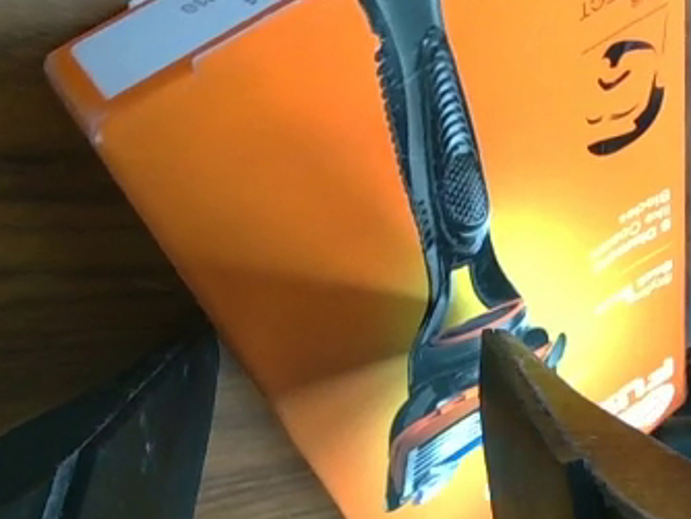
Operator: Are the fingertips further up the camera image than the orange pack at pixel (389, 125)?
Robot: No.
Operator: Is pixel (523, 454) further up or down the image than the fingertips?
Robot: Down.
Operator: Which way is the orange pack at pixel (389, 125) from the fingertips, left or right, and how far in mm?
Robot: 9 millimetres to the right.
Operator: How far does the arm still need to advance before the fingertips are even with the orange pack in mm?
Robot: Approx. 8 millimetres.
